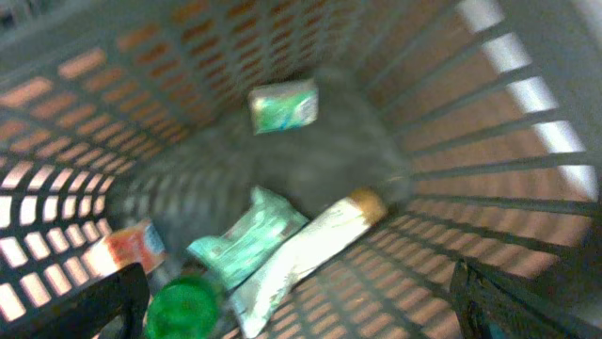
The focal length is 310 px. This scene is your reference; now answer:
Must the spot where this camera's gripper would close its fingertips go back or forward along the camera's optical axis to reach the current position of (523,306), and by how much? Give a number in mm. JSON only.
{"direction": "back", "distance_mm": 28}

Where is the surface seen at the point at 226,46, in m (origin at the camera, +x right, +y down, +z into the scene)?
(-0.064, -0.103, 0.253)

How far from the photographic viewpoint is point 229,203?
0.386 meters

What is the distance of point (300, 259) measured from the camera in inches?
14.06

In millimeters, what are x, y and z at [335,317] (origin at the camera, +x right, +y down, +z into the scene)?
(29, 132, 274)

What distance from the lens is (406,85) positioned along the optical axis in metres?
0.322

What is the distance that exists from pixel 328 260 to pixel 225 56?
26.5 centimetres

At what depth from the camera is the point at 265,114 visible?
36.8 centimetres

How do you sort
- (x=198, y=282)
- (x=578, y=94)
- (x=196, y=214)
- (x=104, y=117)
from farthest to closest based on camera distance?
(x=196, y=214) > (x=198, y=282) > (x=104, y=117) > (x=578, y=94)

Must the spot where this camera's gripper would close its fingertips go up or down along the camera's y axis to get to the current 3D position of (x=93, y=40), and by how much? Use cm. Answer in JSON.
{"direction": "up", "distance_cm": 10.8}

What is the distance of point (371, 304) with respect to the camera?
10.39 inches

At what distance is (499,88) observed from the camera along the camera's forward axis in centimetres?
23.1

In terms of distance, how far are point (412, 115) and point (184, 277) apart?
300 mm

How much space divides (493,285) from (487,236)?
21.2 centimetres

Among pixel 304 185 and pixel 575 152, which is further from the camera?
pixel 304 185

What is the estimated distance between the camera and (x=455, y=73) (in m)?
0.259

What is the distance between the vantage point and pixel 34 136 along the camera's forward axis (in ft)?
0.713

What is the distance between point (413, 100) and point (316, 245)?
19.4 centimetres

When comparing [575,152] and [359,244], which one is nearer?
[575,152]

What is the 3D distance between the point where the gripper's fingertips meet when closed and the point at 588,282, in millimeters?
185

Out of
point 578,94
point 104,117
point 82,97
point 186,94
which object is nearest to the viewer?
point 578,94

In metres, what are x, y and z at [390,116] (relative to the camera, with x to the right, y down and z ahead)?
(0.109, -0.067, 0.379)

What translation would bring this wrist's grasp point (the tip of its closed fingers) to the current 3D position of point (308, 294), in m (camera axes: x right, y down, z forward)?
(0.007, 0.105, 0.245)

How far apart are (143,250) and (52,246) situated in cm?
8.4

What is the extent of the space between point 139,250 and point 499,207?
360 millimetres

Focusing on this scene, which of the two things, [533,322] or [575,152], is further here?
[575,152]

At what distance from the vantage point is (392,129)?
15.39 inches
